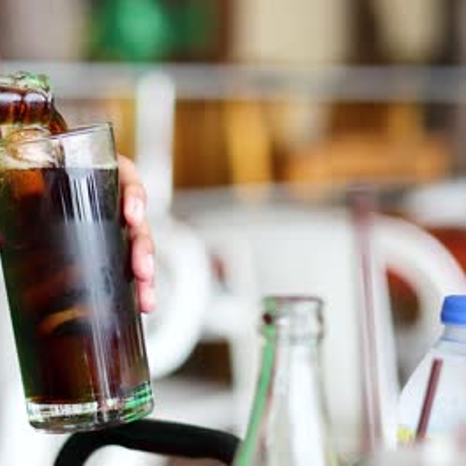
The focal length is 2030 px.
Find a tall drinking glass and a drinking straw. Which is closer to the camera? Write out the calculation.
Tall drinking glass: at (69, 279), depth: about 113.5 cm
Drinking straw: at (368, 322), depth: about 84.0 cm
Depths: 84.0 < 113.5
Closer to the camera: drinking straw
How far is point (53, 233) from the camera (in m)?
1.14
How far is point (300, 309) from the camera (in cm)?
97.3
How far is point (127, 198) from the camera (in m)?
1.18
